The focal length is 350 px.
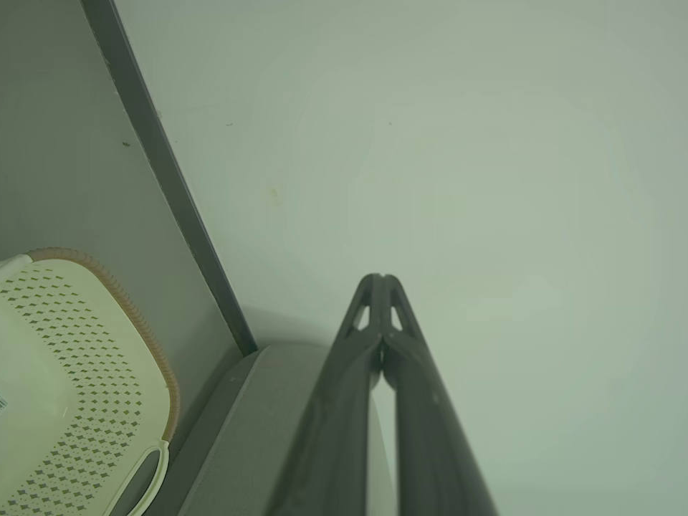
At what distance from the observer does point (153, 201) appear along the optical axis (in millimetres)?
643

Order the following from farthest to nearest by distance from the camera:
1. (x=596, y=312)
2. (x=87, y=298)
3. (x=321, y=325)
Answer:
(x=321, y=325)
(x=596, y=312)
(x=87, y=298)

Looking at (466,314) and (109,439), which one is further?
(466,314)

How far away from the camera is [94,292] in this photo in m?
0.377

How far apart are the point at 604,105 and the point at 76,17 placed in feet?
2.440

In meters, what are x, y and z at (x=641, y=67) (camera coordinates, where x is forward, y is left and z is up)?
(0.402, -0.377, 0.244)

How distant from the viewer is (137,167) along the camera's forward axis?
0.613m

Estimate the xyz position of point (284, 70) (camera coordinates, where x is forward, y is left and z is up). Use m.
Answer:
(0.514, 0.084, 0.268)

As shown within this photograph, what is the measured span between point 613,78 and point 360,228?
0.416m

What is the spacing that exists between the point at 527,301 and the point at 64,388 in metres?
0.721

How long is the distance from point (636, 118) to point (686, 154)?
0.306ft

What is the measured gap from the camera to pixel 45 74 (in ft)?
1.555

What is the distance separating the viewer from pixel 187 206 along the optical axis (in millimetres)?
657

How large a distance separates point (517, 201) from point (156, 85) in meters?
0.588

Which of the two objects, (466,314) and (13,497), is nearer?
(13,497)

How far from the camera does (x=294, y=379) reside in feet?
2.406

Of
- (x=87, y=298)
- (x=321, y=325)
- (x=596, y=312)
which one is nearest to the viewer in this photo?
(x=87, y=298)

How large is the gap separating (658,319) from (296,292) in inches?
26.72

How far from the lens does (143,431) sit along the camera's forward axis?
47.1 cm

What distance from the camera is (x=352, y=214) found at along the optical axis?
604 mm

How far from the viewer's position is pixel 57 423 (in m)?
0.453

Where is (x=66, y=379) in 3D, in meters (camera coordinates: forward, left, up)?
(0.455, 0.355, -0.156)

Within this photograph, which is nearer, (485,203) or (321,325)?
(485,203)
